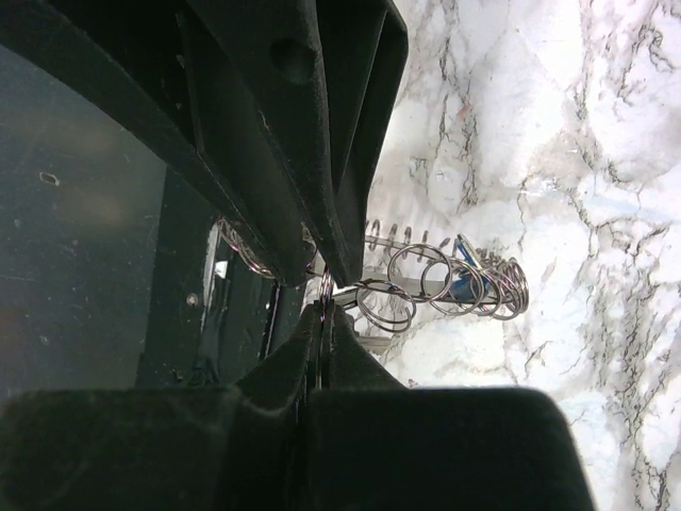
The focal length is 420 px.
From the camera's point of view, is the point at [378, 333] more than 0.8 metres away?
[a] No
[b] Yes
[a] No
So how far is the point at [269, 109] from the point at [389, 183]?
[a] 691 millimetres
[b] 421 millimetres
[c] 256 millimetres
[c] 256 millimetres
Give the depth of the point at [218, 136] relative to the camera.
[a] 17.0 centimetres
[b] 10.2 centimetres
[b] 10.2 centimetres
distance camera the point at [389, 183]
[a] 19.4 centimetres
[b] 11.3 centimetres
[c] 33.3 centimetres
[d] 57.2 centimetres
[c] 33.3 centimetres
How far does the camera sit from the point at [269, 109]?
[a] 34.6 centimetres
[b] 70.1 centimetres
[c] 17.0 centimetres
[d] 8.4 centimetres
[d] 8.4 centimetres
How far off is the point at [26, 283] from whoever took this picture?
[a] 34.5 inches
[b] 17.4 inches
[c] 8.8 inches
[b] 17.4 inches
